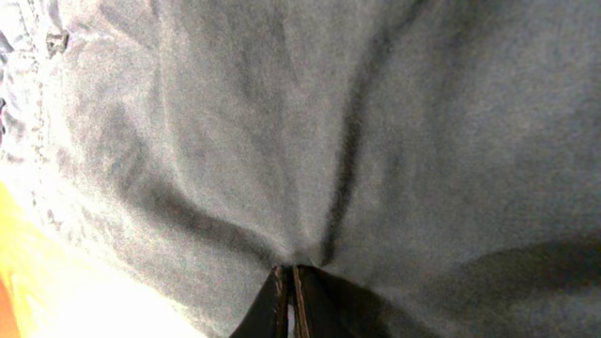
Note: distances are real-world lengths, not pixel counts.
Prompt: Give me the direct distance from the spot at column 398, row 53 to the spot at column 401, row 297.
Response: About 0.056 meters

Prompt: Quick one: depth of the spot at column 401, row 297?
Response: About 0.073 meters

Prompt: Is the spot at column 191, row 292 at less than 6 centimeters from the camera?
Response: No

